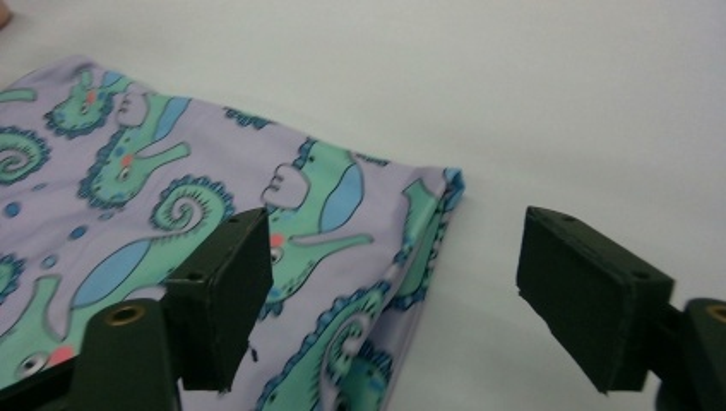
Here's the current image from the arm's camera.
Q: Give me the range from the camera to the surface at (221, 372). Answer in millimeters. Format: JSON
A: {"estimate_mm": 68}
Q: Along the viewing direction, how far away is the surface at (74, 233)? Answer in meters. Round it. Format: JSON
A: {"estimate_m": 0.18}
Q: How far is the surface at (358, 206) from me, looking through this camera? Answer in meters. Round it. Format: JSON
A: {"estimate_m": 0.17}
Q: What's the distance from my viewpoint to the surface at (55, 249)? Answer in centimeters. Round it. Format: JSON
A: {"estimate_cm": 17}
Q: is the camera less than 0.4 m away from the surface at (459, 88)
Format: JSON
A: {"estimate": true}
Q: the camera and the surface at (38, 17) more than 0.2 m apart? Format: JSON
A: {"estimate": true}
